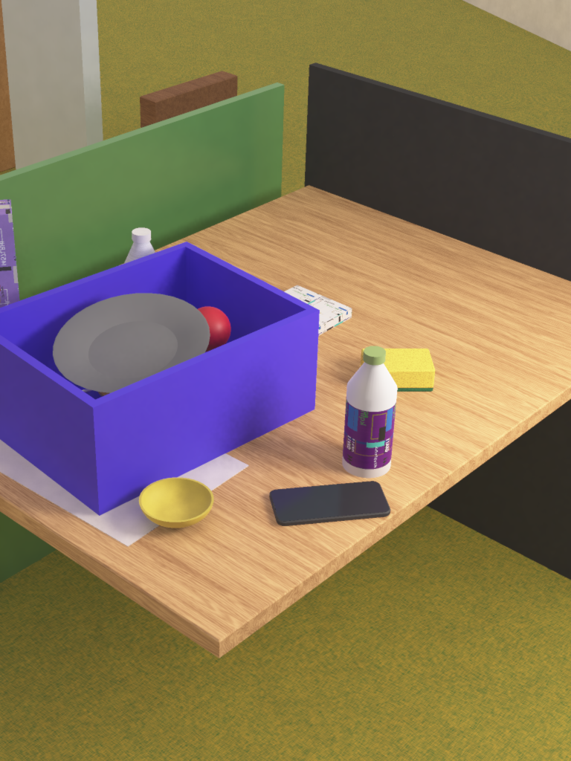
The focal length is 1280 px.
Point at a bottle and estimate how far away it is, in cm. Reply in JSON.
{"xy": [369, 417], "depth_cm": 174.1}
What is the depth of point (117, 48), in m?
5.556
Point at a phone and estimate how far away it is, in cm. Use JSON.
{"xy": [328, 503], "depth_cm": 172.7}
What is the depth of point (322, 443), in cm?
186.5
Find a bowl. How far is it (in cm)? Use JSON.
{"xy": [176, 502], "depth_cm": 172.6}
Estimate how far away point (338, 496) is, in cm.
174.2
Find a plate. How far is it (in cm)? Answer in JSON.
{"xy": [128, 340], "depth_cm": 184.7}
